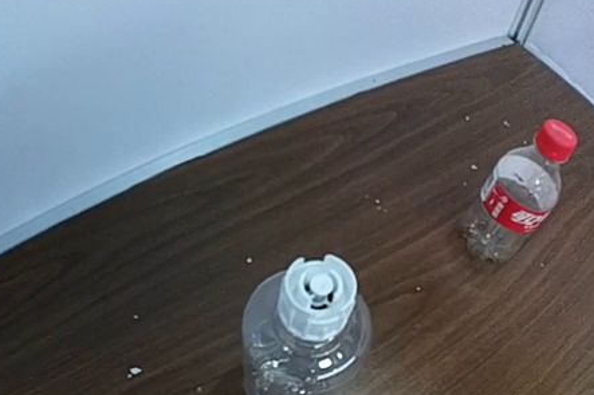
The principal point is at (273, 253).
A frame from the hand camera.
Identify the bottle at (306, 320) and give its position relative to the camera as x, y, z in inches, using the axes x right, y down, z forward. 0.5, 1.1, 7.3
